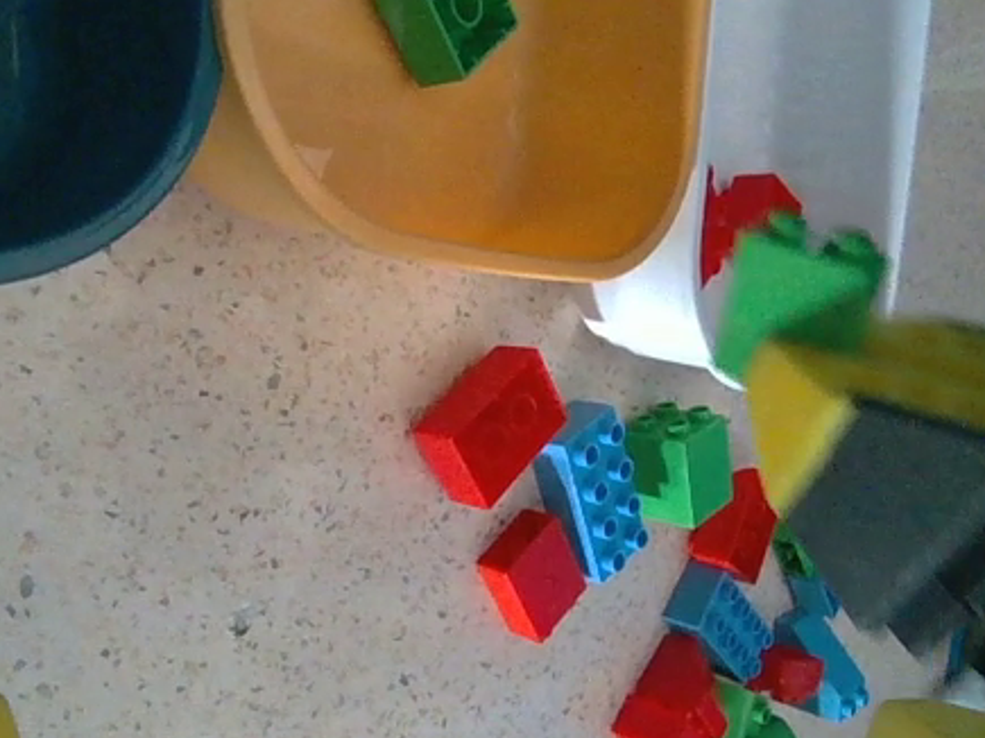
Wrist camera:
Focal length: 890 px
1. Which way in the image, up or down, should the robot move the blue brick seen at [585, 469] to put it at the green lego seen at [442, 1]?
Up.
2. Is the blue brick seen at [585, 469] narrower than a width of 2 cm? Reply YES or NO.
NO.
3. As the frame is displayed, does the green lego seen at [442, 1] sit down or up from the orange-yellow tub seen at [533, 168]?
Up.
